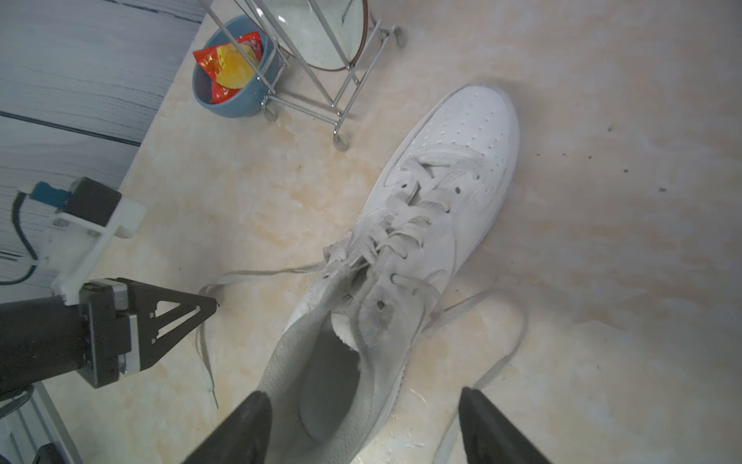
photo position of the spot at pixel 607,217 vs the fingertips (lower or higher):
Higher
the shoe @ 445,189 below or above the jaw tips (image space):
Above
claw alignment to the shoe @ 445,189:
Right by 5.4 cm, up by 4.1 cm
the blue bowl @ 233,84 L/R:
Left
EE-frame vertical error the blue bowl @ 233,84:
Up by 11.1 cm
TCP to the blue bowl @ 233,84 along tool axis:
28.7 cm
